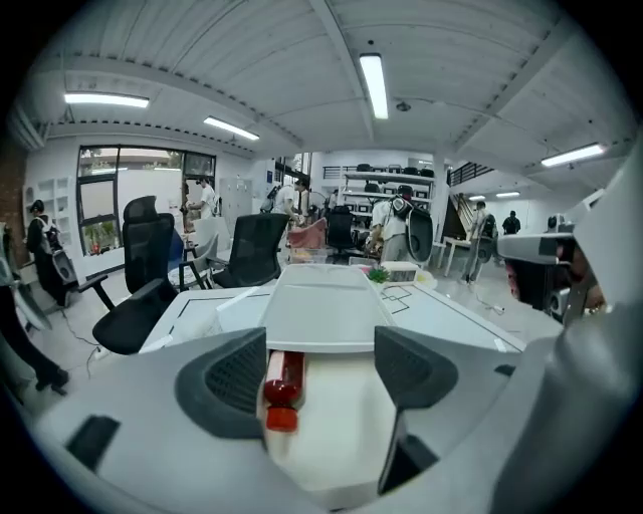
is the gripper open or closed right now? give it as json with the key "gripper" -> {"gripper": "open"}
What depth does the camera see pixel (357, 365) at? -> about 0.6 ft
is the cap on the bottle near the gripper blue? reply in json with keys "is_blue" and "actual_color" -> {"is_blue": false, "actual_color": "red"}
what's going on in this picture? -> a wide-angle gripper view of a white table with a red-capped bottle and a pale bin between the jaws, in a bright workshop-like room with office chairs, shelves and several people in the background.
